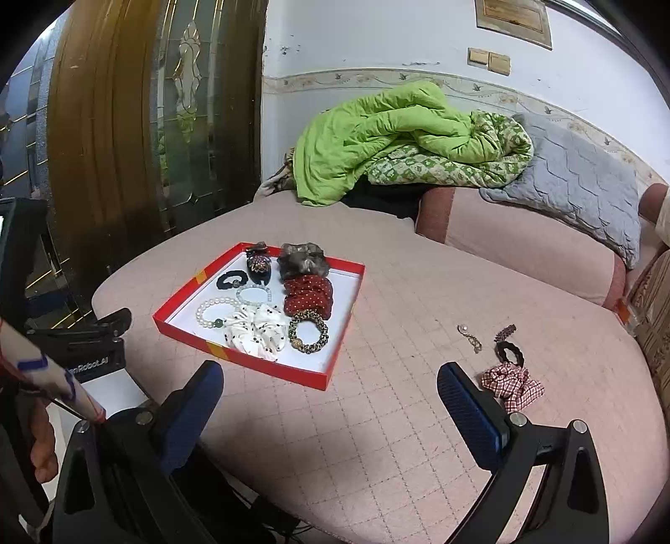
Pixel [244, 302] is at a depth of 37.9 centimetres.
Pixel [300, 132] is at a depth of 109.0 centimetres.
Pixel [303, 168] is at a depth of 82.5 centimetres.
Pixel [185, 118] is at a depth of 74.1 centimetres.
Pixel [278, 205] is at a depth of 79.8 centimetres.
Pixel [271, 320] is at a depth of 31.6 centimetres.
